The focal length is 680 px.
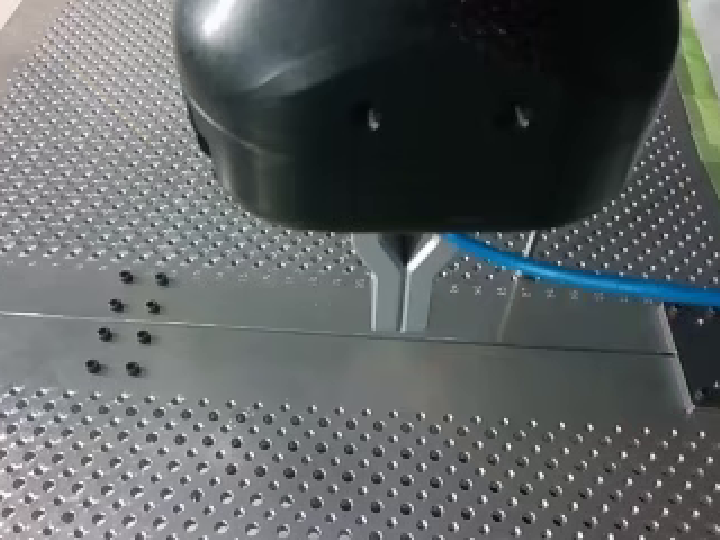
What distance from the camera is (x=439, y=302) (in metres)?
0.57

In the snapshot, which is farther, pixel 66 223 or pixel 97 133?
pixel 97 133

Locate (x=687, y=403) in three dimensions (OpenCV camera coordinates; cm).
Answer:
(24.1, 9.9, 50.7)

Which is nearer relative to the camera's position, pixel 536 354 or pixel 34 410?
pixel 34 410

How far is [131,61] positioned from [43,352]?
1.318 feet

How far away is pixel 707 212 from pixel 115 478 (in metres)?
0.56

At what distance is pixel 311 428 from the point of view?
48.6cm

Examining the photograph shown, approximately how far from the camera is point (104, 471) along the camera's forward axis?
46.0 cm

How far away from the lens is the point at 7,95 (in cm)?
73.8

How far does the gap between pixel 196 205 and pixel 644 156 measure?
0.45 metres

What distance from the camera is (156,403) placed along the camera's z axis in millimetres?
495

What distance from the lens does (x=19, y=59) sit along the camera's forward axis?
0.78 meters

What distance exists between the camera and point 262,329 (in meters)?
0.54

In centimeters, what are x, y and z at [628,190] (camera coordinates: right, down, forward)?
(25.8, -7.6, 66.6)

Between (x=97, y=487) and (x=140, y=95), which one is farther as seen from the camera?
(x=140, y=95)

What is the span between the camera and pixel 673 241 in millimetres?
620

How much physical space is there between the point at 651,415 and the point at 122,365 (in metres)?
0.40

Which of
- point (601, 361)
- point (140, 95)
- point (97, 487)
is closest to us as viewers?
point (97, 487)

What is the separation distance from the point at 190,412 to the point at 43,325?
0.15 metres

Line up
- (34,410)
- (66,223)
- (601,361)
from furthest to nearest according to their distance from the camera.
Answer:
(66,223)
(601,361)
(34,410)

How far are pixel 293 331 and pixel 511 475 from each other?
0.20 metres

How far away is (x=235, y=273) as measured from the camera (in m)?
0.58

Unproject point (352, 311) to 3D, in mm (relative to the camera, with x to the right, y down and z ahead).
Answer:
(-6, 34, 558)
